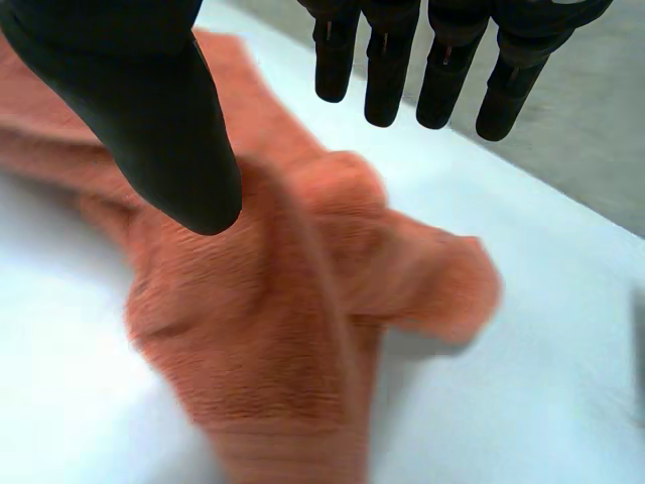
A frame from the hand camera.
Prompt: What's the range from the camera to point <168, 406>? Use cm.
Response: 16.3 centimetres

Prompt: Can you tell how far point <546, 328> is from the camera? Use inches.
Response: 11.2 inches

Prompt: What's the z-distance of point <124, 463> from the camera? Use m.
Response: 0.141 metres

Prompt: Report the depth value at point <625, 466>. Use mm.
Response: 211 millimetres

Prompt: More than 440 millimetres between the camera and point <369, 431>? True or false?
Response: false

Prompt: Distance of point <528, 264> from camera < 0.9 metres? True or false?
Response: true

